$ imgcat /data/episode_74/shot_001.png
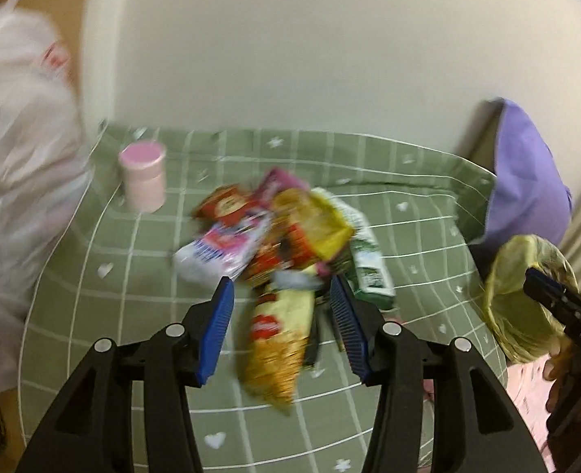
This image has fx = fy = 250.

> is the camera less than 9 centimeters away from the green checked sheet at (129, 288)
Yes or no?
No
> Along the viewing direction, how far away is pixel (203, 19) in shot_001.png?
Roughly 18.1 centimeters
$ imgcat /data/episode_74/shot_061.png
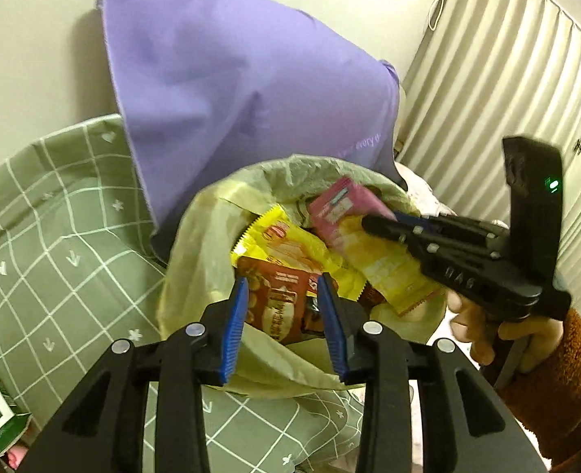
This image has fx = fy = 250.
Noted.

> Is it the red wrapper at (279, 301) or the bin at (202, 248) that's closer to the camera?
The bin
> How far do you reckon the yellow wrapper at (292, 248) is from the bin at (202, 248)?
Roughly 9.3 centimeters
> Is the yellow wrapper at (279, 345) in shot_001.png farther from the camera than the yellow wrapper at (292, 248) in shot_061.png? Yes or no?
No
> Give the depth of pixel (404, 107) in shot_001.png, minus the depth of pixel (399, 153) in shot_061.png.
-143.9 centimeters
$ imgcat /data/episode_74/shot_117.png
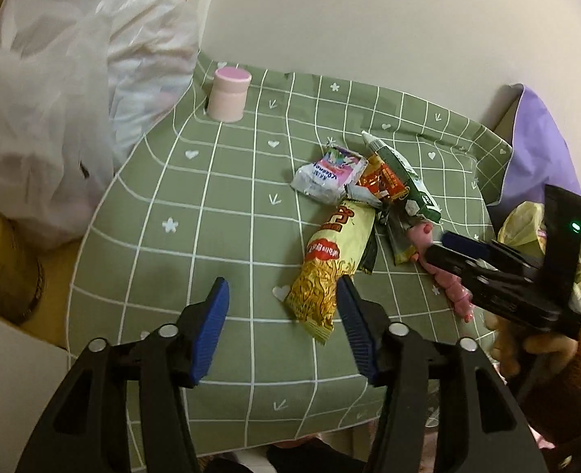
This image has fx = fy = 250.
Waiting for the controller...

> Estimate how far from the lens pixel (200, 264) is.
Roughly 19.2 centimeters
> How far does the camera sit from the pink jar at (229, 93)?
Roughly 27.1 centimeters
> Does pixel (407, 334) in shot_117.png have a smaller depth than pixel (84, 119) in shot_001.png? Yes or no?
Yes
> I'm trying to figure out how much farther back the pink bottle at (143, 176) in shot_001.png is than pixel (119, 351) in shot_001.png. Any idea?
Roughly 15.5 centimeters
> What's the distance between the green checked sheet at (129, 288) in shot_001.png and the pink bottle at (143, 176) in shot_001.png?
Roughly 11.4 centimeters
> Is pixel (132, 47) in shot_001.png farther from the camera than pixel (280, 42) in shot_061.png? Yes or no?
No
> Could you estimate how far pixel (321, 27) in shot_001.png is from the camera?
Roughly 21.1 centimeters
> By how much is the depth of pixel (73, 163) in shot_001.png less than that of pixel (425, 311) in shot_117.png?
10.3 centimeters
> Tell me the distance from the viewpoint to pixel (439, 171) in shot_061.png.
Roughly 161.9 centimeters
